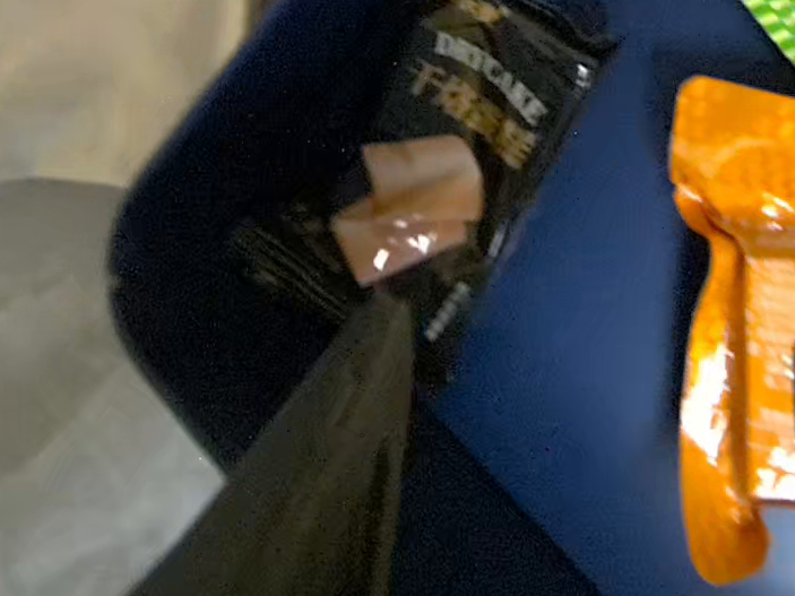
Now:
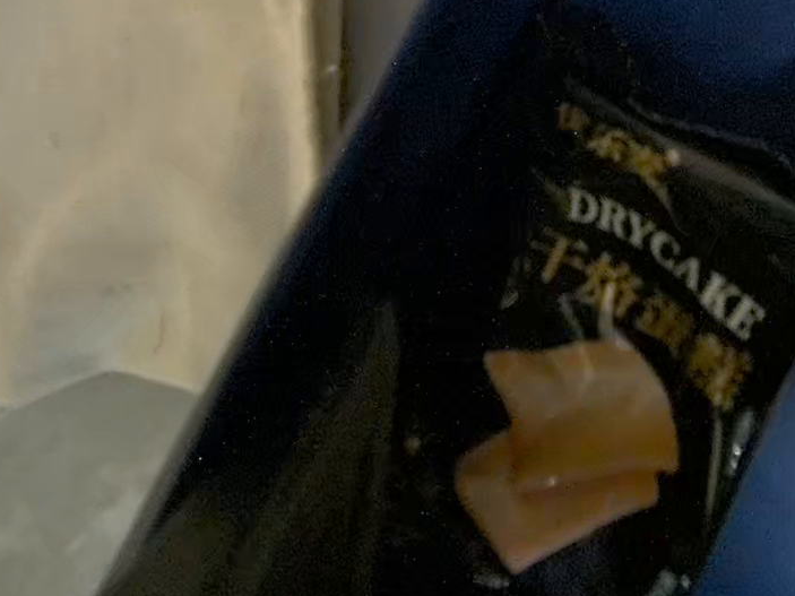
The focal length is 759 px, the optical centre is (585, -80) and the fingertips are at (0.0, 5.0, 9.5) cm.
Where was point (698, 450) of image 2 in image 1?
[494, 204]
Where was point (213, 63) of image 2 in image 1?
out of view
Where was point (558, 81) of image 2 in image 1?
out of view
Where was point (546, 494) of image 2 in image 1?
[393, 231]
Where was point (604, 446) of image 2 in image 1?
[434, 201]
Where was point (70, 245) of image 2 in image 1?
[34, 70]
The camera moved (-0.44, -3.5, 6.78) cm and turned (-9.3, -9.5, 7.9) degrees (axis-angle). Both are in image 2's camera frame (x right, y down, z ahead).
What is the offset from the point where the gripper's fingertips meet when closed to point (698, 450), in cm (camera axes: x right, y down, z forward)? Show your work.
Match in image 1: (494, 204)
Lens distortion: small
Without the rotation = (494, 204) rotated by (9.3, 9.5, -7.9) degrees = (651, 71)
Parallax in y = 71 − 450 = -379 px
Pixels from centre = 71 − (-80) = 151 px
Depth = (focal length × move down − pixels from centre × move ahead) / parallax = (759 × (-3.5) − 151 × 6.78) / (-379) = (-2656.5 − 1023.78) / (-379) = -3680.28 / (-379) = 9.7 cm
Right of the camera ≈ 1.5 cm
Down from the camera ≈ 6.4 cm
From the fingertips = (right, down, depth) − fingertips = (1.5, 6.4, 9.7) − (0.0, 5.0, 9.5) = (1.5, 1.4, 0.2) cm
Between the fingers? maybe
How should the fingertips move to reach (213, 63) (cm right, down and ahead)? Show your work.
Match in image 1: out of view, so can't triangulate
Depth ≈ 12.7 cm
Right of the camera = (x − centre x) × depth / focal length = (213 − 585) × 12.7 / 759 = -6.2 cm
Down from the camera = (y − centre y) × depth / focal length = (63 − (-80)) × 12.7 / 759 = 2.4 cm
From the fingertips = (right, down, depth) − fingertips = (-6.2, 2.4, 12.7) − (0.0, 5.0, 9.5) = (-6.2, -2.6, 3.2) cm
Between the fingers? no
